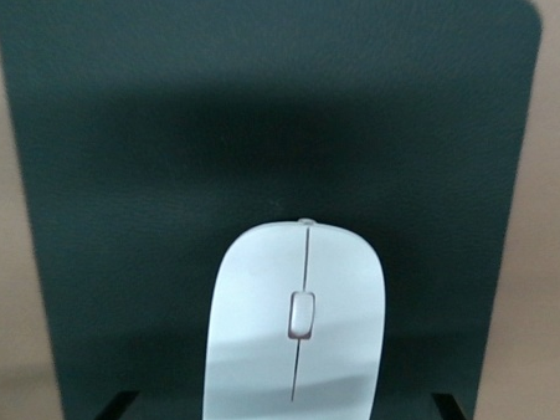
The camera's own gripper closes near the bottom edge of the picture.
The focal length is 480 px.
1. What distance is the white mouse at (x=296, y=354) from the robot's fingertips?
Distance is 0.018 m.
